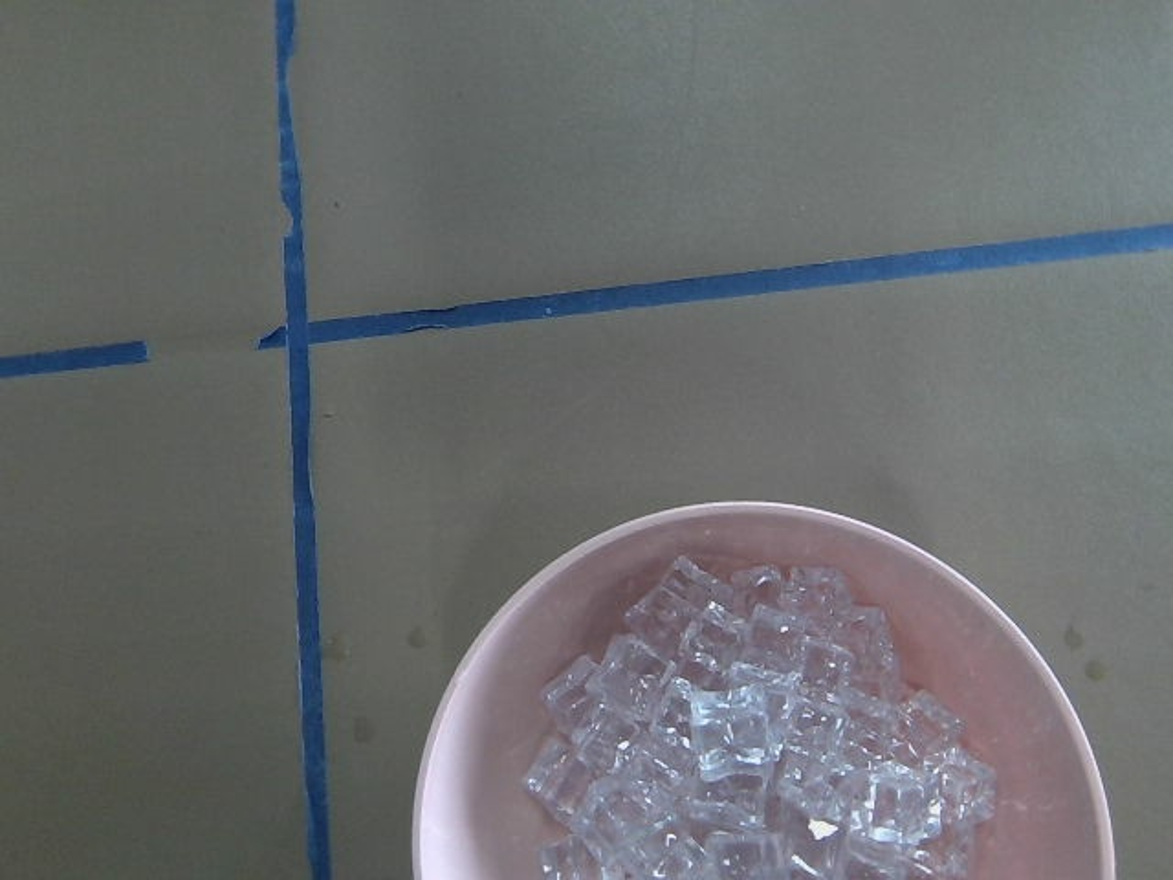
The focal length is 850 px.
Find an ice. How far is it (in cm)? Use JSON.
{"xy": [730, 737], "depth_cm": 29.1}
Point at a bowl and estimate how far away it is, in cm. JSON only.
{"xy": [482, 829], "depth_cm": 29.8}
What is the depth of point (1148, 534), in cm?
33.7
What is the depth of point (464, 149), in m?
0.382
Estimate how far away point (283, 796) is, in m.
0.362
